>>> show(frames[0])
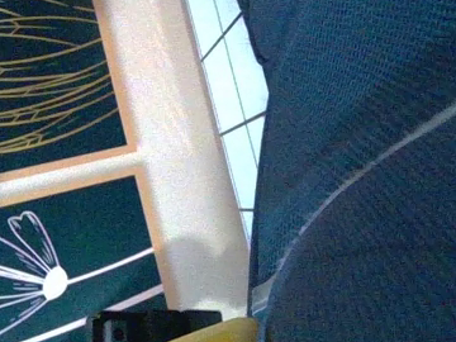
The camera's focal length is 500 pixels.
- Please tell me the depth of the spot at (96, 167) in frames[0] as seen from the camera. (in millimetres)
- 696 millimeters
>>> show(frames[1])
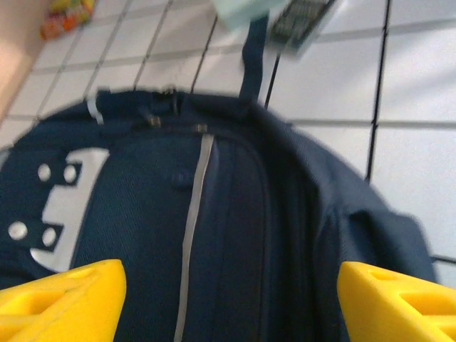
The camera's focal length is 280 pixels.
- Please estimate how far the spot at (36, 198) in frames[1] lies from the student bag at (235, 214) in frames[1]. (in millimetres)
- 210 millimeters
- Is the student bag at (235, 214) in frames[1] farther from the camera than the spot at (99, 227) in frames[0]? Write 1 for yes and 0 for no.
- 0
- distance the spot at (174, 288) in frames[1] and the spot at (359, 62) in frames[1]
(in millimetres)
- 250 millimeters
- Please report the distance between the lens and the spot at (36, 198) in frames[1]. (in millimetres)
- 275 millimeters
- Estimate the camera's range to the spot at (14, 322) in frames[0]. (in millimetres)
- 657 millimeters
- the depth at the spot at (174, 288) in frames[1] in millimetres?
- 188 millimeters
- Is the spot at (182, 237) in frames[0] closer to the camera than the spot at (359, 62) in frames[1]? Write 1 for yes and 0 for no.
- 0
